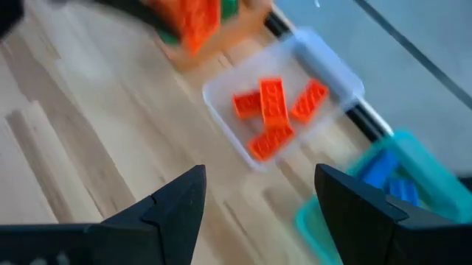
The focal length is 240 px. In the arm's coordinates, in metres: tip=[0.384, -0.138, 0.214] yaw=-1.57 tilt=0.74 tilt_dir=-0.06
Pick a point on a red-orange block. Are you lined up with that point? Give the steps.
Red-orange block: at (312, 98)
Where the gripper would land if it went straight down: (240, 208)
Error right in the picture ≈ 0.105 m
Error up in the picture ≈ 0.157 m
Picture right, in the arm's axes = (cos(yaw), sin(yaw)) = (cos(-1.57), sin(-1.57)) = (0.001, -1.000)
Picture up, in the arm's axes = (-sin(yaw), cos(yaw)) = (1.000, 0.001)
Move = error right · picture right + error up · picture up = 0.105 · (0.001, -1.000) + 0.157 · (1.000, 0.001) = (0.157, -0.105) m
Goal = tip + move = (0.384, -0.138) + (0.157, -0.105) = (0.541, -0.243) m
Distance to move = √(0.157² + (-0.105)²) = 0.189 m
Lined up (within 0.02 m)? 0.189 ≥ 0.02, so no
